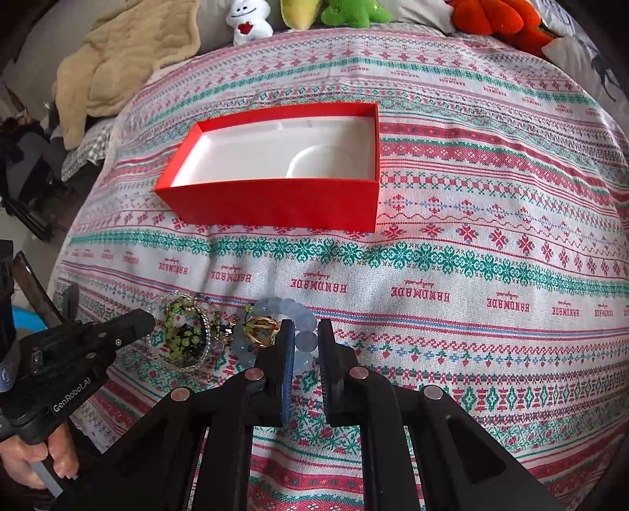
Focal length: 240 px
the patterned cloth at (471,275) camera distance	13.8 cm
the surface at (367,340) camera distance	14.4 cm
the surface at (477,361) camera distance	12.0 cm
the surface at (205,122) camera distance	18.7 cm
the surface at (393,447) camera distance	4.6 cm
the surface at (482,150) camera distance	17.6 cm
